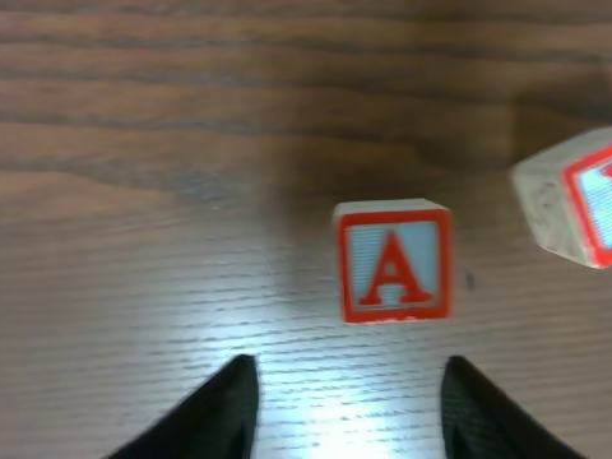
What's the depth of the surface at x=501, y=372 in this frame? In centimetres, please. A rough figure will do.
Depth: 14 centimetres.
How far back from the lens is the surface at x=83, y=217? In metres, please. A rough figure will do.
The surface at x=83, y=217 sits about 0.14 metres away.
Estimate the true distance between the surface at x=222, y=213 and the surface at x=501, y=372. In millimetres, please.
Looks like 111 millimetres.
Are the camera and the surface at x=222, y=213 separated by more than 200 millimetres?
No.
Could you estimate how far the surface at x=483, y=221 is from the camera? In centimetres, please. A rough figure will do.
Roughly 13 centimetres from the viewpoint.
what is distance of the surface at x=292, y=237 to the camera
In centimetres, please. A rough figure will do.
That's 14 centimetres.
